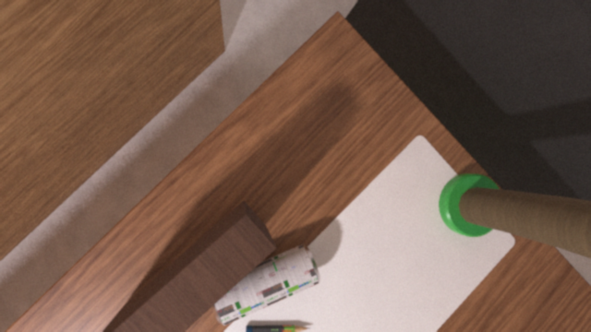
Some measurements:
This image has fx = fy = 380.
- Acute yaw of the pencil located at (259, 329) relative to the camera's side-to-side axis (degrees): 3 deg
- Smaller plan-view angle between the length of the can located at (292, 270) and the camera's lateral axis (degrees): 21 deg
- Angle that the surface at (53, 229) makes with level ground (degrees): 0 deg
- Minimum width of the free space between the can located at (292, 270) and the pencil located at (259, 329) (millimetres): 26 millimeters
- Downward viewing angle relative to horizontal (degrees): 81 deg
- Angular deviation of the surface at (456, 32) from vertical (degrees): 0 deg
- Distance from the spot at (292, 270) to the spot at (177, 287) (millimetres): 154 millimeters
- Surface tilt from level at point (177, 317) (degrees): 0 deg
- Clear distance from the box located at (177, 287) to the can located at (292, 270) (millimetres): 5 millimeters
